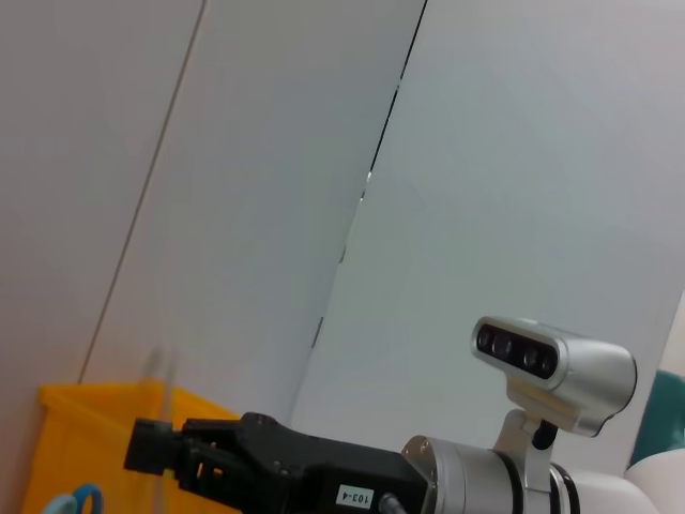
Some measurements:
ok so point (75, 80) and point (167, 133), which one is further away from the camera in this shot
Point (167, 133).
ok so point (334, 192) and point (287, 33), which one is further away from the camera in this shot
Point (334, 192).
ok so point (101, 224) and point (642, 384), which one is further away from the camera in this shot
Point (642, 384).
